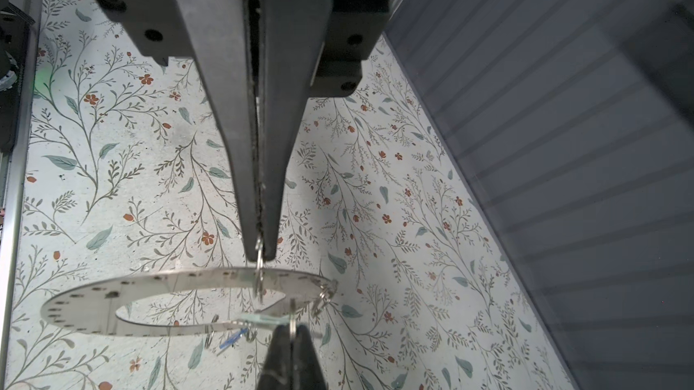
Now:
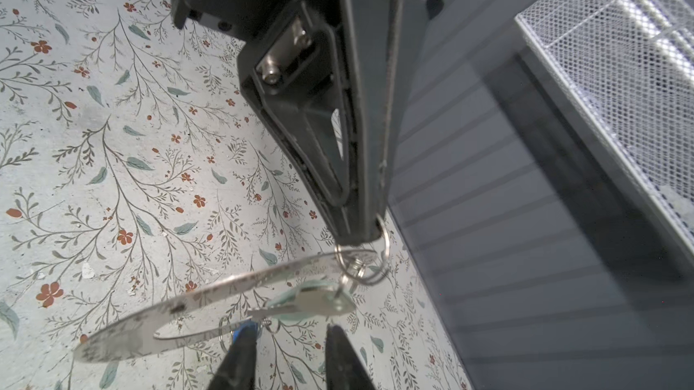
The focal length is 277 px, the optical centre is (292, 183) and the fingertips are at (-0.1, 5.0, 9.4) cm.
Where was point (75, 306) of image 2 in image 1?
[170, 296]
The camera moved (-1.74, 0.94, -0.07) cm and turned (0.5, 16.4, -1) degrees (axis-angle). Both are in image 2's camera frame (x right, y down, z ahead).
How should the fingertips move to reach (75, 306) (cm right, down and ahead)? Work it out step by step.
In image 1: (170, 296)
Lens distortion: small
Corrected for the turn = (170, 296) rotated by (-0.5, -16.4, 1) degrees = (55, 318)
Disparity in x = 55 − 75 = -20 px
Pixels from centre = 55 − 292 = -237 px
Depth = (focal length × move right − pixels from centre × move ahead) / disparity = (277 × (-1.74) − (-237) × (-0.07)) / (-20) = (-481.98 − 16.59) / (-20) = -498.57 / (-20) = 24.9 cm
Right of the camera ≈ -19.5 cm
Down from the camera ≈ 10.5 cm
Offset = (right, down, depth) − fingertips = (-19.5, 10.5, 24.9) − (-0.1, 5.0, 9.4) = (-19.4, 5.5, 15.5) cm
Would closing now pinch that exact spot? no
